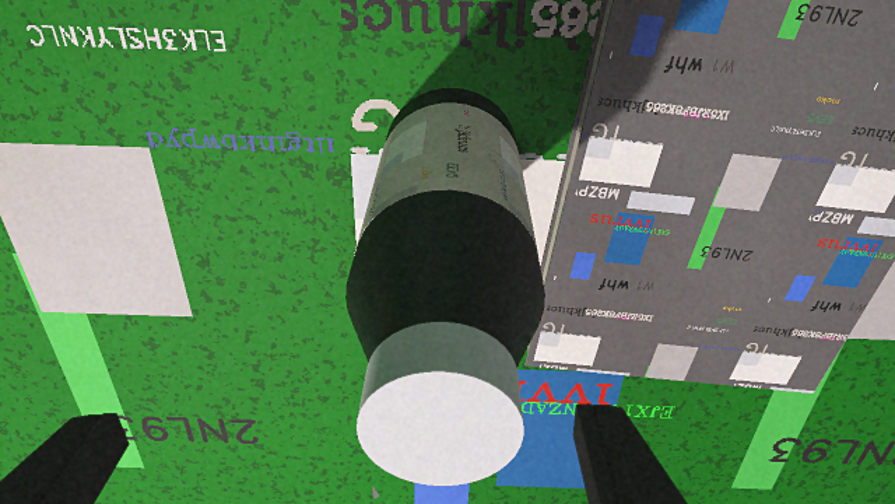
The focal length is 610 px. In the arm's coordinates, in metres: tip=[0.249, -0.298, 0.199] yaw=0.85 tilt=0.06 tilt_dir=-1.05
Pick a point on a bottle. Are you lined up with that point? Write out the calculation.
Bottle: at (445, 293)
Going straight down, the gripper lands at: (415, 91)
Error right in the picture ≈ 0.012 m
Error up in the picture ≈ -0.006 m
Picture right, in the arm's axes = (cos(yaw), sin(yaw)) = (cos(0.85), sin(0.85)) = (0.660, 0.751)
Picture up, in the arm's axes = (-sin(yaw), cos(yaw)) = (-0.751, 0.660)
Move = error right × picture right + error up × picture up = 0.012 × (0.660, 0.751) + (-0.006) × (-0.751, 0.660) = (0.012, 0.005) m
Target = tip + move = (0.249, -0.298) + (0.012, 0.005) = (0.261, -0.293) m
Distance to move = √(0.012² + 0.005²) = 0.013 m
Lined up (within 0.02 m)? 0.013 < 0.02, so yes
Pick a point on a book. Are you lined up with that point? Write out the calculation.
Book: at (723, 192)
Going straight down, the gripper lands at: (415, 91)
Error right in the picture ≈ 0.103 m
Error up in the picture ≈ -0.032 m
Picture right, in the arm's axes = (cos(yaw), sin(yaw)) = (cos(0.85), sin(0.85)) = (0.660, 0.751)
Picture up, in the arm's axes = (-sin(yaw), cos(yaw)) = (-0.751, 0.660)
Move = error right × picture right + error up × picture up = 0.103 × (0.660, 0.751) + (-0.032) × (-0.751, 0.660) = (0.092, 0.056) m
Target = tip + move = (0.249, -0.298) + (0.092, 0.056) = (0.341, -0.242) m
Distance to move = √(0.092² + 0.056²) = 0.108 m
Lined up (within 0.02 m)? 0.108 ≥ 0.02, so no
